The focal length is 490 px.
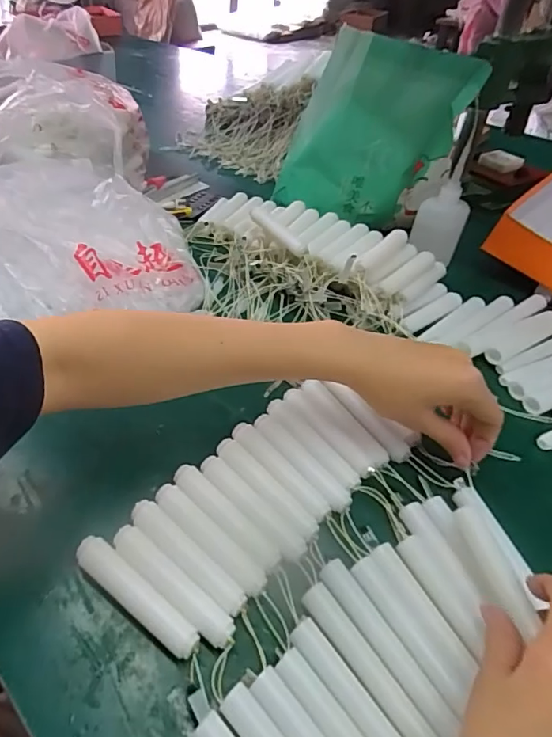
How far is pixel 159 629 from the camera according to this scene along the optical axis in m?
0.306

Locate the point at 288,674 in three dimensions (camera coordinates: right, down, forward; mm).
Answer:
(1, 159, 302)

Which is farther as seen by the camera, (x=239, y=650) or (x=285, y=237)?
(x=285, y=237)

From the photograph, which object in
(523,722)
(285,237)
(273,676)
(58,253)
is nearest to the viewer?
(523,722)

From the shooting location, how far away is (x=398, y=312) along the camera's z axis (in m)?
0.550

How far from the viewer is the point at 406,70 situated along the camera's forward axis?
0.504 meters

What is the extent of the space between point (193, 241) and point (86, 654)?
1.543 feet

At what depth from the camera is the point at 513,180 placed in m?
0.768

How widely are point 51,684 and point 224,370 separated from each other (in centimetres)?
20.1

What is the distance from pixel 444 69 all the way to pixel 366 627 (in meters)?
0.497

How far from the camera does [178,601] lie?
31.4cm

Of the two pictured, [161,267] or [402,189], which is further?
[402,189]

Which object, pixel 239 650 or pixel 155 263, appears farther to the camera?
pixel 155 263

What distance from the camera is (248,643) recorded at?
0.317 m

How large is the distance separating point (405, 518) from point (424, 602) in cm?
5.3

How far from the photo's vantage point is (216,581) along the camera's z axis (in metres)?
0.326

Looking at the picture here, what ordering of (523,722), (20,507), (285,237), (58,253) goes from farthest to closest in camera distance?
(285,237) > (58,253) > (20,507) > (523,722)

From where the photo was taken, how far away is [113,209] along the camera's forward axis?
491mm

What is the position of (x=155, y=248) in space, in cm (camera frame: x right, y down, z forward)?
(-13.4, -13.5, 50.9)

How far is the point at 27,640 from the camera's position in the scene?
11.67 inches

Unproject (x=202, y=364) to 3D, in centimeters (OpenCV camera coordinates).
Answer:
(-5.4, -0.6, 33.8)

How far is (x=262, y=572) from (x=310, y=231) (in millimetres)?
390

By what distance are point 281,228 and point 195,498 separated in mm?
328
